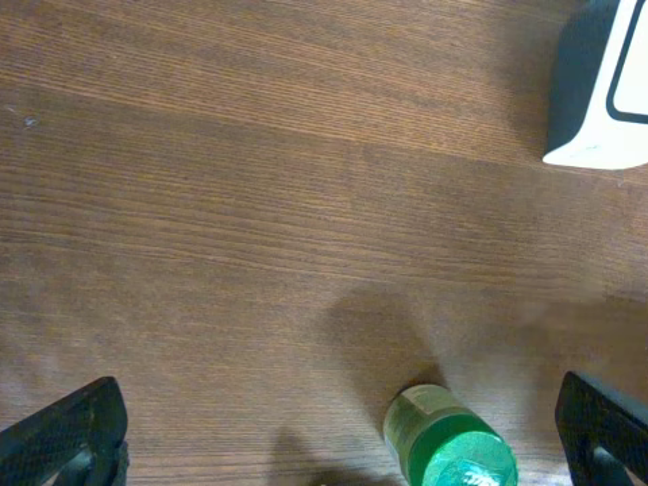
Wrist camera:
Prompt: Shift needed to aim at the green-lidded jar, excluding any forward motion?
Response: right 0.067 metres, down 0.164 metres

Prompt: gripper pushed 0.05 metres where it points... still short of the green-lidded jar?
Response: yep

